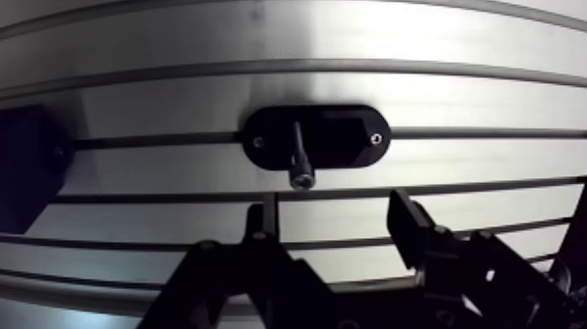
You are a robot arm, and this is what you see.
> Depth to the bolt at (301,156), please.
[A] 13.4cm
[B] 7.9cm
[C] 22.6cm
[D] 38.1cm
C
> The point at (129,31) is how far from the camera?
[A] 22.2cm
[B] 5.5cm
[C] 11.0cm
A
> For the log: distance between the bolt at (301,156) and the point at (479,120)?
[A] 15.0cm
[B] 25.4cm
A
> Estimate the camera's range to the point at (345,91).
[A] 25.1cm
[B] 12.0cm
A
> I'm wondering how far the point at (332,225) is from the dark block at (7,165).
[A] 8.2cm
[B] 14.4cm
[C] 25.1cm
C
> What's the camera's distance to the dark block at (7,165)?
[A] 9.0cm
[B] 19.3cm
B
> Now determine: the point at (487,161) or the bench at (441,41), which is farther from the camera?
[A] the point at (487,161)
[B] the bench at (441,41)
A
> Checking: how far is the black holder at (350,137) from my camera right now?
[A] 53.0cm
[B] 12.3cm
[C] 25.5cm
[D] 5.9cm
C
